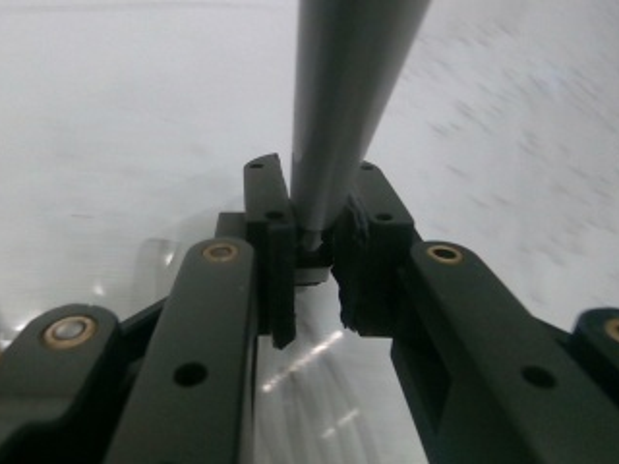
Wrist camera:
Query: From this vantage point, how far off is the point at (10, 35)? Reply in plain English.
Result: In this image, the depth of the point at (10, 35) is roughly 10.3 centimetres.
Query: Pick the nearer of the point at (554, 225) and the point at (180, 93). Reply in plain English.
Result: Of the point at (554, 225) and the point at (180, 93), the one in front from the camera's view is the point at (180, 93).
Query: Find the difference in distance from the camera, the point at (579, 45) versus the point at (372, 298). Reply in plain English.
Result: Behind the point at (372, 298), at a greater camera distance, sits the point at (579, 45), by 14.8 centimetres.
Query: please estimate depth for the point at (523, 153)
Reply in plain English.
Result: As far as I can tell, the point at (523, 153) is 19.1 centimetres from the camera.
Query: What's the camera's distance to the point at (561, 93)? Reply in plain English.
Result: The z-distance from the camera to the point at (561, 93) is 21.8 centimetres.
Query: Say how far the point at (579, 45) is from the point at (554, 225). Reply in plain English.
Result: distance from the point at (579, 45) to the point at (554, 225) is roughly 11.9 centimetres
